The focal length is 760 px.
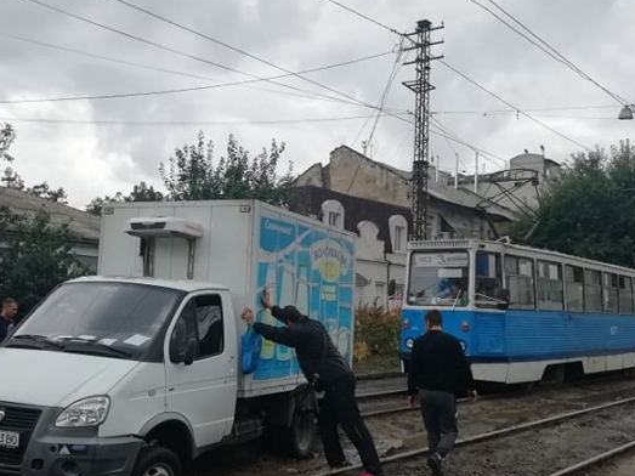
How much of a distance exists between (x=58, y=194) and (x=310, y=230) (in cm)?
4122

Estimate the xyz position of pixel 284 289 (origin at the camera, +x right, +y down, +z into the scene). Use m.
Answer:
(-0.37, 0.59, 8.60)

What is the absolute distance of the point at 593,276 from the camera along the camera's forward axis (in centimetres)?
1963

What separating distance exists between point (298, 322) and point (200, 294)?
1.12 m

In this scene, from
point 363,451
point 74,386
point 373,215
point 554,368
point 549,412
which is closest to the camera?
point 74,386

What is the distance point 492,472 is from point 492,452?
1293 mm

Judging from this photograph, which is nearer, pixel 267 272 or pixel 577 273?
pixel 267 272

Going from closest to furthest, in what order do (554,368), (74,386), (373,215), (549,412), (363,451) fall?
1. (74,386)
2. (363,451)
3. (549,412)
4. (554,368)
5. (373,215)

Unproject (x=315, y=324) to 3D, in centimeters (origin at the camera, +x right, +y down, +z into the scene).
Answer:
(-3, 91, 794)

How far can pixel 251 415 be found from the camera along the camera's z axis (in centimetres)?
832

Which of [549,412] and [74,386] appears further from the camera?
[549,412]

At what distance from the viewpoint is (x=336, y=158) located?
4369 centimetres

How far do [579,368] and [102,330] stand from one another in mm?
15469

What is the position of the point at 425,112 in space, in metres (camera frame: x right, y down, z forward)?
(4.17, -4.85, 29.71)

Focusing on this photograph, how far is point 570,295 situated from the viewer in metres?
18.2

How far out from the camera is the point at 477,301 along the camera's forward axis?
50.1 feet

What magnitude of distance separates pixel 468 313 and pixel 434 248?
1.60m

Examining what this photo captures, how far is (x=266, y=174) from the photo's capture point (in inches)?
883

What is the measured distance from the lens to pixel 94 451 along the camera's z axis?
5.74 m

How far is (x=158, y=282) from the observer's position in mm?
7257

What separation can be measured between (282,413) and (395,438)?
2833mm

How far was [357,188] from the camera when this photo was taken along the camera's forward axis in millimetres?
41915

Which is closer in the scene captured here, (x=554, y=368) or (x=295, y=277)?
(x=295, y=277)
